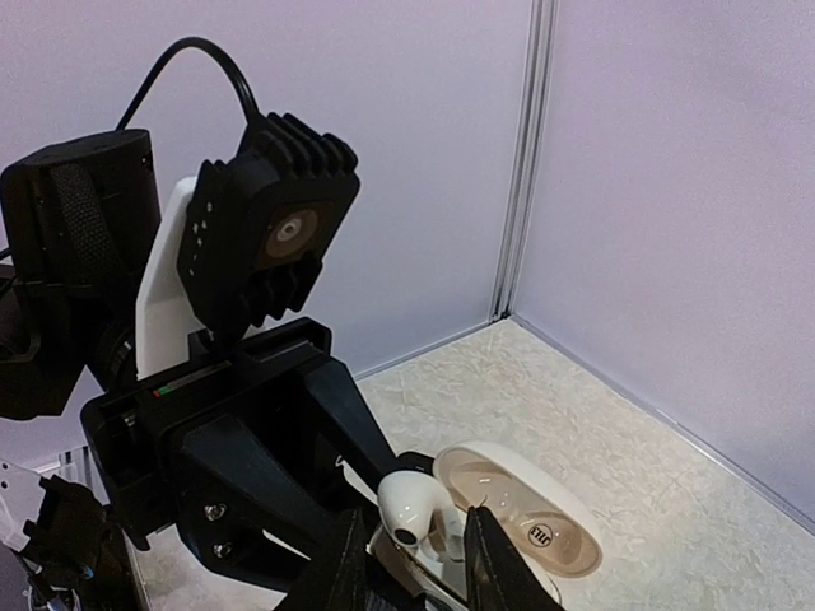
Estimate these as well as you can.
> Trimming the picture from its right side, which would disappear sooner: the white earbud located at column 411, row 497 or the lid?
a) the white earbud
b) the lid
b
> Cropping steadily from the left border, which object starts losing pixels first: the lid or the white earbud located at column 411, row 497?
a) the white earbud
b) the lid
a
